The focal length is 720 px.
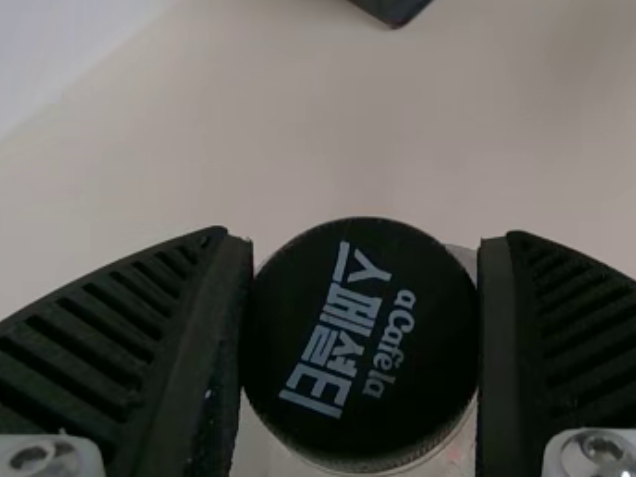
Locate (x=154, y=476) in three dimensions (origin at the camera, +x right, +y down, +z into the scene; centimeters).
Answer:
(-1.7, 2.4, 7.9)

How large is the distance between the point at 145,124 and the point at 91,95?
0.149 feet

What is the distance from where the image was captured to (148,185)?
45.8cm

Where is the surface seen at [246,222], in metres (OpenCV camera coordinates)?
(-0.041, -0.010, 0.441)

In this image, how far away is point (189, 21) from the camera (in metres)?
0.511

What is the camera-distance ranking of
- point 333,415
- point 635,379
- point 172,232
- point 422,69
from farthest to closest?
point 422,69 → point 172,232 → point 333,415 → point 635,379

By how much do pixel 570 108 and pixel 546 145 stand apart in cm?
3.5

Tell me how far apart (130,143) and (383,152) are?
0.160 metres

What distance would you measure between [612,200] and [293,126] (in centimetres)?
20.6

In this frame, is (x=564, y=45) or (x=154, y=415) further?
(x=564, y=45)

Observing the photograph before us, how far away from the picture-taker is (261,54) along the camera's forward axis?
0.493m

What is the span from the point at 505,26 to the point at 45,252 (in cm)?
33.0

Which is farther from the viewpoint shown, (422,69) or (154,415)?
(422,69)

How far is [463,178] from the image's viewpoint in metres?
0.439

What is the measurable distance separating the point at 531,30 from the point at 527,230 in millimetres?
155

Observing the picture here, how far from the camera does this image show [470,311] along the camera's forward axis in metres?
0.114

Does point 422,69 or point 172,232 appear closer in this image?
point 172,232

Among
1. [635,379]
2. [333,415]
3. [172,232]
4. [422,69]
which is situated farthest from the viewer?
[422,69]

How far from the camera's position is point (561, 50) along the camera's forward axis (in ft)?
1.548

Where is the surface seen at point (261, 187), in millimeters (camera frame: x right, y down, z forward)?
(-33, -32, 451)

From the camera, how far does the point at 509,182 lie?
0.434m

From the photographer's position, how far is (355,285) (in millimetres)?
116

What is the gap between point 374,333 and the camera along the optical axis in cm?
11.2
